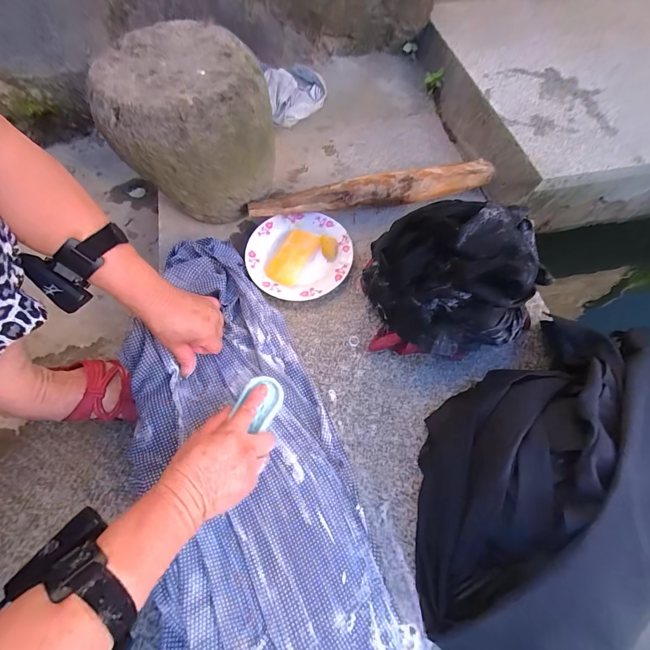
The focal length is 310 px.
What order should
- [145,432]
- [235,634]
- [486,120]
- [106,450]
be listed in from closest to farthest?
1. [235,634]
2. [145,432]
3. [106,450]
4. [486,120]

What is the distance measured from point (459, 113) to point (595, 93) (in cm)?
25.6

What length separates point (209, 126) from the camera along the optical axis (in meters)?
0.38

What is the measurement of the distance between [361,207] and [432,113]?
331 mm

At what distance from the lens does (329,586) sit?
34.7cm

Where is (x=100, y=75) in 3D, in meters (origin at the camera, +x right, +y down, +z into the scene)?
(-0.280, -0.312, 0.384)

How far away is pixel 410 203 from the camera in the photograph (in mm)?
546

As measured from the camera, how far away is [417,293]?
15.51 inches

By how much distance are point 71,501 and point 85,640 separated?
31.5 cm

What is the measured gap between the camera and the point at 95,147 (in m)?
0.74

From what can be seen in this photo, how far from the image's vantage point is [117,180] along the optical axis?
710mm

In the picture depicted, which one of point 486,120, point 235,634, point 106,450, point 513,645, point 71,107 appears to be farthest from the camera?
point 71,107

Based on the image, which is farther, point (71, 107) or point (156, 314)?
point (71, 107)

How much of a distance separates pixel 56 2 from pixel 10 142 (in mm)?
581

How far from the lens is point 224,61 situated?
402 mm

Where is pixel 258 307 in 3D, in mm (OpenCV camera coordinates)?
(-97, -26, 452)

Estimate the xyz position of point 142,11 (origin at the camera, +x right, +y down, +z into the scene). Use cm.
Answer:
(-35.8, -61.6, 60.3)

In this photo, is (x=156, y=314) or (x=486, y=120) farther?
(x=486, y=120)

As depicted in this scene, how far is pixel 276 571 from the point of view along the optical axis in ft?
1.15

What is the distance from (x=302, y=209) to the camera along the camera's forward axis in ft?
1.71

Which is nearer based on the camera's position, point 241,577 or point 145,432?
point 241,577

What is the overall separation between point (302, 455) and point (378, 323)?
22.0 centimetres

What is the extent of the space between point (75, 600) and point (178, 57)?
57.0 centimetres
